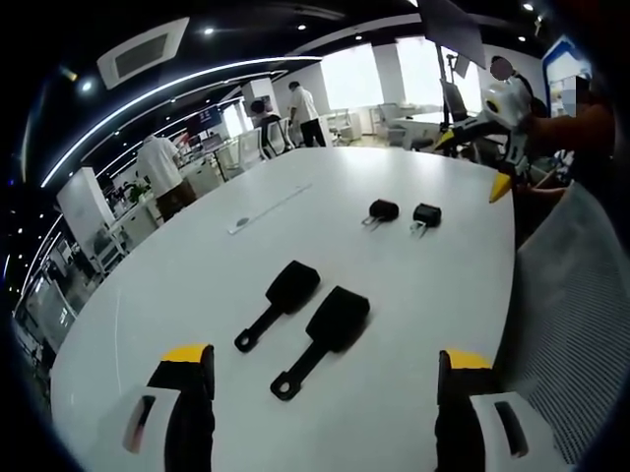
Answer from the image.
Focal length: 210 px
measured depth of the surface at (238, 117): 4756 mm
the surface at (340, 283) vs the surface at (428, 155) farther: the surface at (428, 155)
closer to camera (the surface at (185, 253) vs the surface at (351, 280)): the surface at (351, 280)
